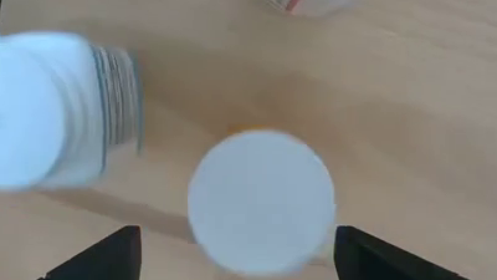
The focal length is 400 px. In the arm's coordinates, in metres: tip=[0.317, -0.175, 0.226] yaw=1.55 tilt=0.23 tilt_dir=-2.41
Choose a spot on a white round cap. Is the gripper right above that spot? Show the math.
White round cap: at (261, 188)
Where the gripper would land: (246, 224)
Error right in the picture ≈ 0.004 m
Error up in the picture ≈ 0.011 m
Picture right, in the arm's axes = (cos(yaw), sin(yaw)) = (cos(1.55), sin(1.55)) = (0.021, 1.000)
Picture up, in the arm's axes = (-sin(yaw), cos(yaw)) = (-1.000, 0.021)
Move = error right · picture right + error up · picture up = 0.004 · (0.021, 1.000) + 0.011 · (-1.000, 0.021) = (-0.011, 0.004) m
Goal = tip + move = (0.317, -0.175) + (-0.011, 0.004) = (0.306, -0.171) m
Length of the move = √((-0.011)² + 0.004²) = 0.012 m
Lined up (within 0.02 m)? 0.012 < 0.02, so yes
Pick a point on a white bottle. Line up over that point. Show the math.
White bottle: at (35, 112)
Where the gripper would land: (246, 224)
Error right in the picture ≈ -0.055 m
Error up in the picture ≈ 0.035 m
Picture right, in the arm's axes = (cos(yaw), sin(yaw)) = (cos(1.55), sin(1.55)) = (0.021, 1.000)
Picture up, in the arm's axes = (-sin(yaw), cos(yaw)) = (-1.000, 0.021)
Move = error right · picture right + error up · picture up = -0.055 · (0.021, 1.000) + 0.035 · (-1.000, 0.021) = (-0.036, -0.054) m
Goal = tip + move = (0.317, -0.175) + (-0.036, -0.054) = (0.281, -0.229) m
Length of the move = √((-0.036)² + (-0.054)²) = 0.065 m
Lined up before moving (within 0.02 m)? 0.065 ≥ 0.02, so no
